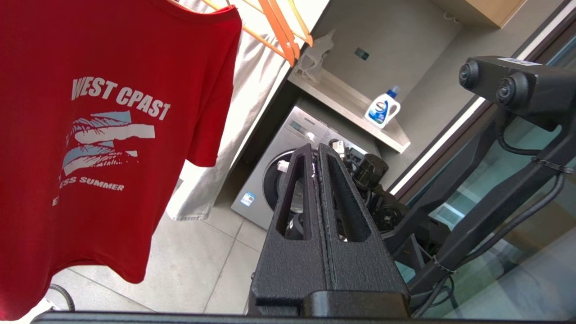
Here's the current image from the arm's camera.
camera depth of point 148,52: 36.6 cm
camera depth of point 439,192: 31.4 cm
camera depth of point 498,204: 21.0 cm
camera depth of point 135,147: 43.4 cm
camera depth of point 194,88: 44.4 cm
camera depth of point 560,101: 16.7 cm
